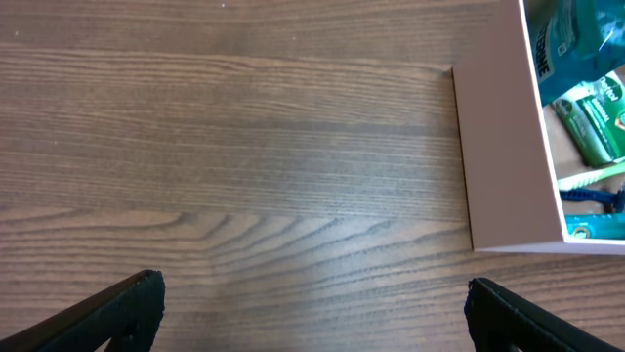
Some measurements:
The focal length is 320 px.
### how much further forward from the jaw tips to the green packet at column 589, row 108
8.4 inches.

### Whether the green packet at column 589, row 108 is to the gripper's right. Write 1 for yes and 0 for no.
1

### What is the remaining forward travel for the fingers to reach the blue bottle at column 578, row 42?
5.4 inches.

### Is the blue bottle at column 578, row 42 on the left or right of the gripper as seen in the photo?
Right.

### Robot, how far up or down in your own frame do you need to shift to line up with the blue bottle at column 578, row 42?
2.4 inches up.

